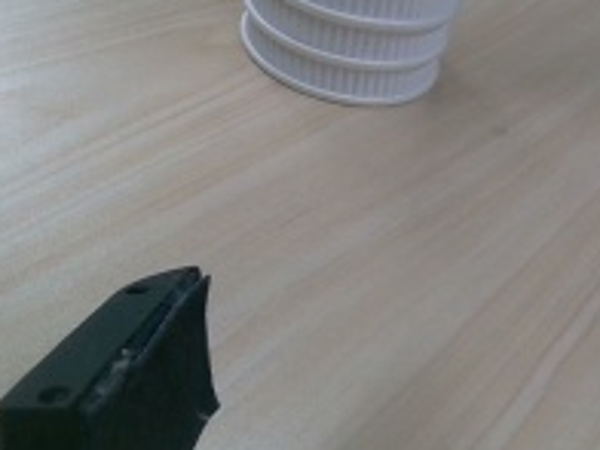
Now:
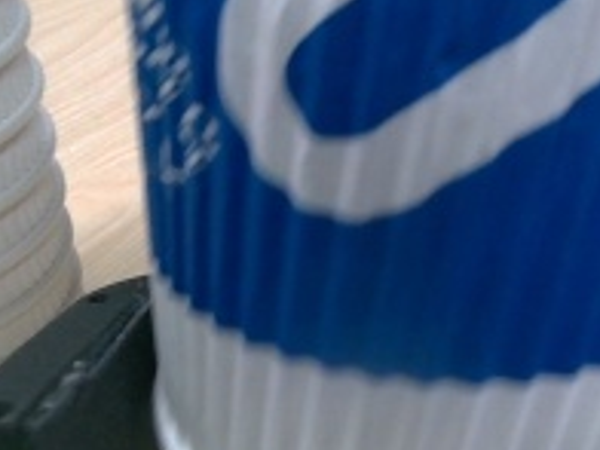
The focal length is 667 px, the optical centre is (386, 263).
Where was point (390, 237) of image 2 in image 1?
moved
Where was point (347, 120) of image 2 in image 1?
moved
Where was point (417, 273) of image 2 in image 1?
out of view
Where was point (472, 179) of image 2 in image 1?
out of view
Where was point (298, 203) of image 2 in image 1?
out of view
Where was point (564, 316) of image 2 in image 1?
out of view
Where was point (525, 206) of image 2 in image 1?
out of view
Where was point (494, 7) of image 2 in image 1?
out of view
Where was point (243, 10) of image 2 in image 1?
out of view
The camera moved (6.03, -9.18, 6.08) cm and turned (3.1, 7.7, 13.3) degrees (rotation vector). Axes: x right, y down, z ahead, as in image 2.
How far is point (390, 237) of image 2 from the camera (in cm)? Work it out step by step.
Same point in image 1: it moved, so can't triangulate
Estimated depth ≈ 4.9 cm
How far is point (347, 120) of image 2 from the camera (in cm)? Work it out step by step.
Same point in image 1: it moved, so can't triangulate
Estimated depth ≈ 4.7 cm
